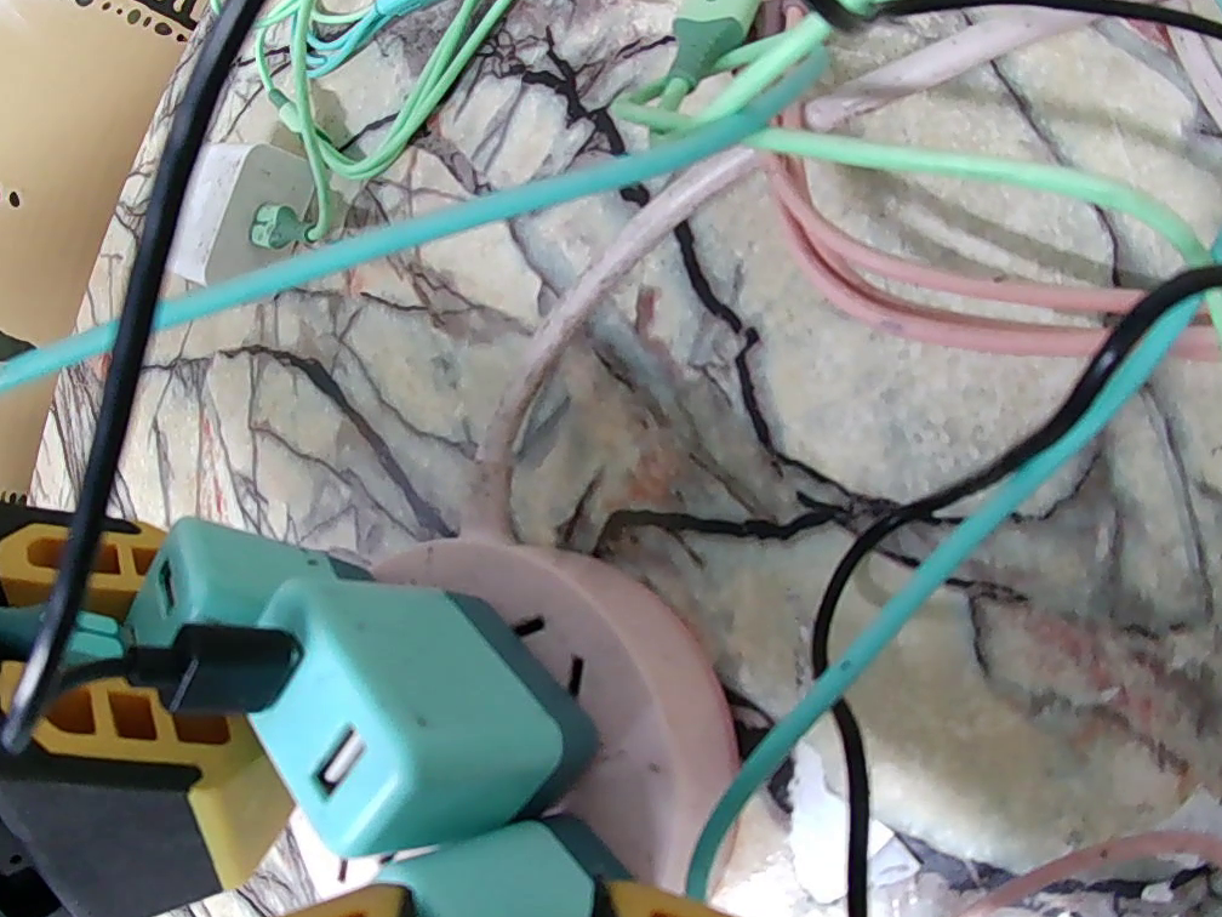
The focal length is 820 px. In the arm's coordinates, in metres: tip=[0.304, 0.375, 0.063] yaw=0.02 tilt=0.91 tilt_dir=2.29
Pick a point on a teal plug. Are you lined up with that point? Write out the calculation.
Teal plug: at (502, 901)
Going straight down, the gripper lands at: (684, 792)
Offset right in the image ~ -0.008 m
Offset up in the image ~ -0.010 m
Image right, in the arm's axes = (cos(yaw), sin(yaw)) = (cos(0.02), sin(0.02)) = (1.000, 0.020)
Image up, in the arm's axes = (-sin(yaw), cos(yaw)) = (-0.020, 1.000)
Move = offset right * image right + offset up * image up = -0.008 * (1.000, 0.020) + (-0.010) * (-0.020, 1.000) = (-0.008, -0.010) m
Goal = tip + move = (0.304, 0.375) + (-0.008, -0.010) = (0.296, 0.365) m
Distance to move = sqrt((-0.008)**2 + (-0.010)**2) = 0.013 m
Lined up (within 0.02 m)? 0.013 < 0.02, so yes
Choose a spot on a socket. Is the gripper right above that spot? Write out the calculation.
Socket: at (594, 626)
Going straight down, the gripper lands at: (684, 792)
Offset right in the image ~ -0.017 m
Offset up in the image ~ 0.026 m
Image right, in the arm's axes = (cos(yaw), sin(yaw)) = (cos(0.02), sin(0.02)) = (1.000, 0.020)
Image up, in the arm's axes = (-sin(yaw), cos(yaw)) = (-0.020, 1.000)
Move = offset right * image right + offset up * image up = -0.017 * (1.000, 0.020) + 0.026 * (-0.020, 1.000) = (-0.018, 0.026) m
Goal = tip + move = (0.304, 0.375) + (-0.018, 0.026) = (0.286, 0.401) m
Distance to move = sqrt((-0.018)**2 + 0.026**2) = 0.032 m
Lined up (within 0.02 m)? 0.032 >= 0.02, so no
